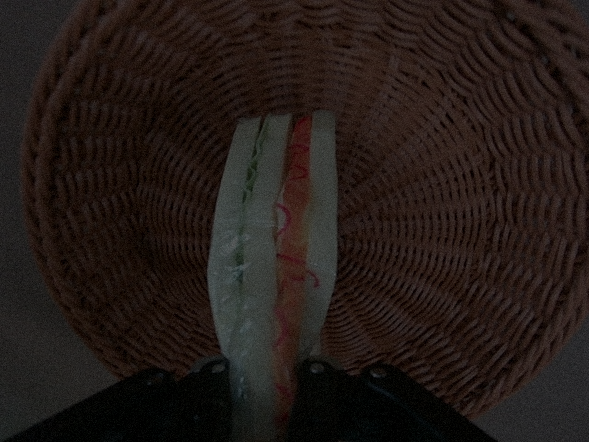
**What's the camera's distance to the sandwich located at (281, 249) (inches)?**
roughly 5.3 inches

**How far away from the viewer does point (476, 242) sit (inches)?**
roughly 8.5 inches

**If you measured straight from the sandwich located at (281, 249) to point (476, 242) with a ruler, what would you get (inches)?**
roughly 5.5 inches

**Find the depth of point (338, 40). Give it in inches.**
roughly 7.1 inches

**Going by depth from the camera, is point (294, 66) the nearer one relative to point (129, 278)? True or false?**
true

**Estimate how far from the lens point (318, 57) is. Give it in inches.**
roughly 7.3 inches

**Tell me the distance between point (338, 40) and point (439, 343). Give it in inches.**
roughly 7.6 inches

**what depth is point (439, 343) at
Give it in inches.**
roughly 9.2 inches

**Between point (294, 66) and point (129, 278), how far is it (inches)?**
roughly 6.4 inches

